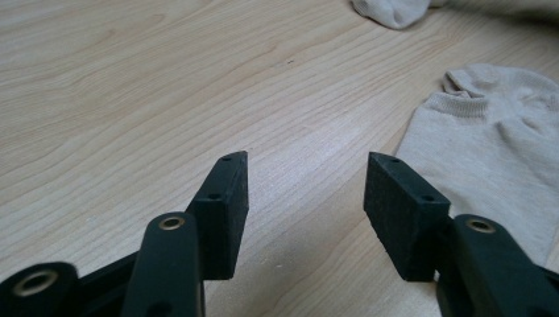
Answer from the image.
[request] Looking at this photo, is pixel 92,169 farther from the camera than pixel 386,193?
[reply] Yep.
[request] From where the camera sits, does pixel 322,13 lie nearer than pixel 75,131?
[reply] Nope.
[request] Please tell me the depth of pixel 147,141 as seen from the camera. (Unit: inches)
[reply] 6.6 in.
